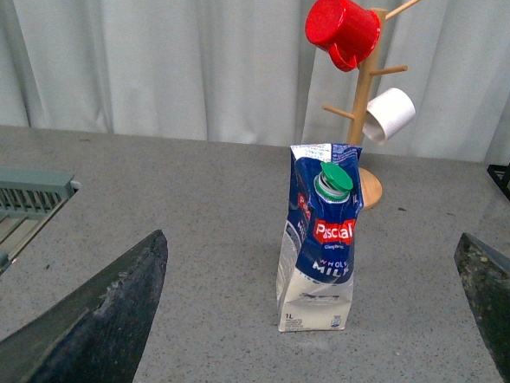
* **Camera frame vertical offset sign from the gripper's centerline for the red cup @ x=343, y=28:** up
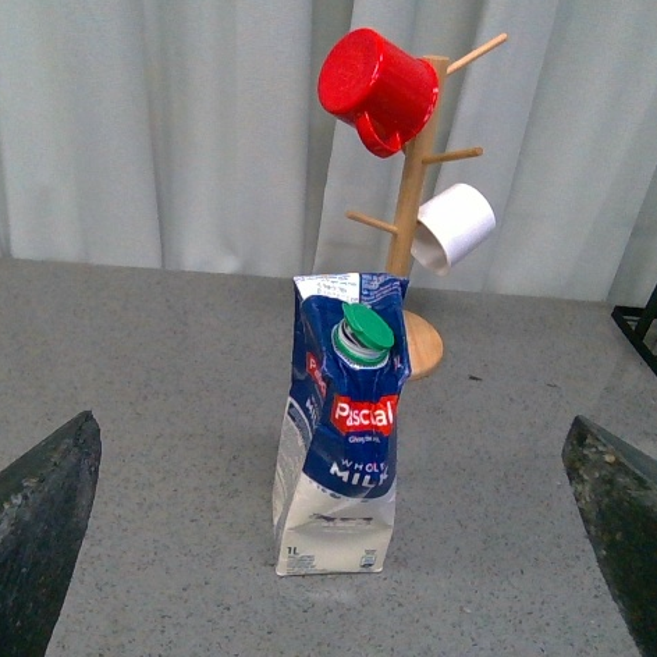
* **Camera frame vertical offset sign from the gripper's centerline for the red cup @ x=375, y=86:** up
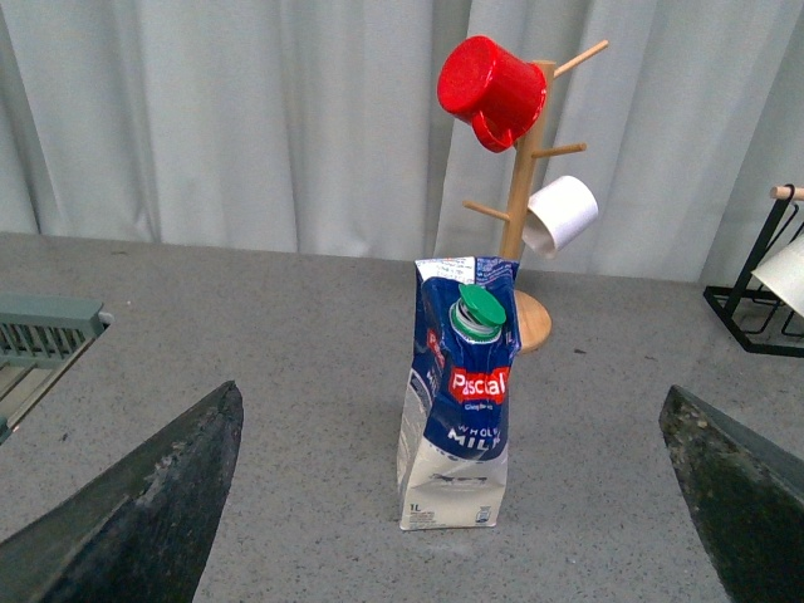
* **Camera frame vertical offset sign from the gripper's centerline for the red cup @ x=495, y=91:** up
